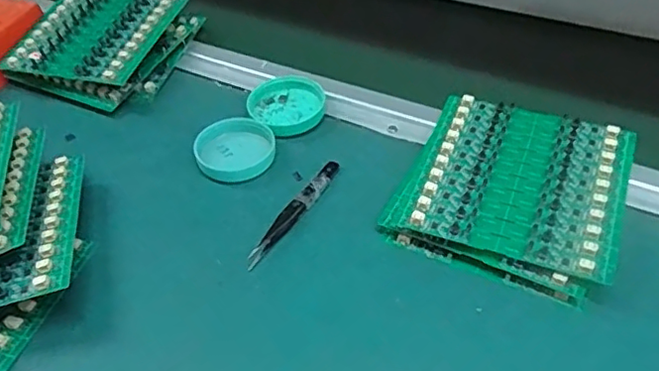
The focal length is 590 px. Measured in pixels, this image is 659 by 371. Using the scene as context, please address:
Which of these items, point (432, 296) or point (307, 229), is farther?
point (307, 229)

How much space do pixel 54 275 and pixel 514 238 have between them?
291mm

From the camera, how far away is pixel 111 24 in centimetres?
57.2

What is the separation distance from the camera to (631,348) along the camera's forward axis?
0.348 m

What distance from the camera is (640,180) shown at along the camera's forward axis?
16.98 inches

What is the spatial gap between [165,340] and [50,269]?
0.084 meters

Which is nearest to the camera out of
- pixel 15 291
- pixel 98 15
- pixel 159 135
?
pixel 15 291

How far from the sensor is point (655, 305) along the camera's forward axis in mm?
368

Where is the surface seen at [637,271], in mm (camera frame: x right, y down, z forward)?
(195, 55, 383)

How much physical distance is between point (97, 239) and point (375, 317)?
0.690ft

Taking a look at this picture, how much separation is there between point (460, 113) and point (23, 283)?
1.085 feet

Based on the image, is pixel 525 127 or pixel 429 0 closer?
pixel 525 127

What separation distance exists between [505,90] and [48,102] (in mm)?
450

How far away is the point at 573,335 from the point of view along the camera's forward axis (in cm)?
35.4

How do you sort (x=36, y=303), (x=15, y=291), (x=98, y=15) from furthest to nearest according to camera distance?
1. (x=98, y=15)
2. (x=36, y=303)
3. (x=15, y=291)

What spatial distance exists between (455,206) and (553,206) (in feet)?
0.205

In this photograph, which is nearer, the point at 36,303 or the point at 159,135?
the point at 36,303

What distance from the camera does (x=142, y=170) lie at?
1.557ft

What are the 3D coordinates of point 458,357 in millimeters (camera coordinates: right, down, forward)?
(75, 101, 345)

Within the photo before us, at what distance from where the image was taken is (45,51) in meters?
0.555

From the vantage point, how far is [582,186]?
1.347 ft

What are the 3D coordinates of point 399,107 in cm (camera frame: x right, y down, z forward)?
(6.0, -6.7, 51.6)

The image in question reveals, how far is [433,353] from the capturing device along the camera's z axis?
346 millimetres
